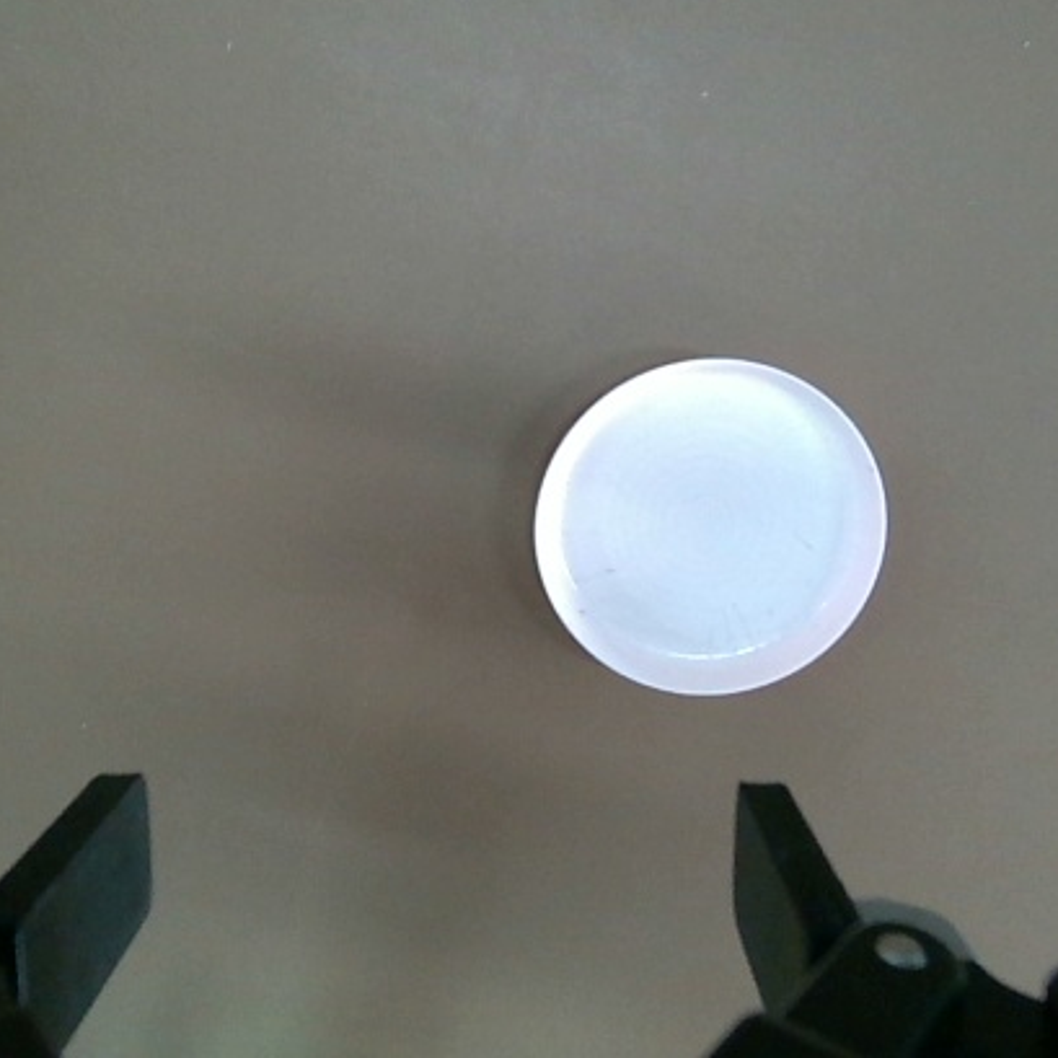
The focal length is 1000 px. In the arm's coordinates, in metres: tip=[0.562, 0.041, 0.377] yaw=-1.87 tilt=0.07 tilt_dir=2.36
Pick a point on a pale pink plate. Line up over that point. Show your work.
Pale pink plate: at (712, 523)
Going straight down, the gripper lands at: (514, 426)
Gap right in the picture ≈ 0.108 m
Gap up in the picture ≈ -0.054 m
Picture right, in the arm's axes = (cos(yaw), sin(yaw)) = (cos(-1.87), sin(-1.87)) = (-0.295, -0.956)
Picture up, in the arm's axes = (-sin(yaw), cos(yaw)) = (0.956, -0.295)
Move = gap right · picture right + gap up · picture up = 0.108 · (-0.295, -0.956) + (-0.054) · (0.956, -0.295) = (-0.083, -0.087) m
Target = tip + move = (0.562, 0.041) + (-0.083, -0.087) = (0.479, -0.046) m
Distance to move = √((-0.083)² + (-0.087)²) = 0.120 m
Lined up to begin with (within 0.02 m)? 0.120 ≥ 0.02, so no
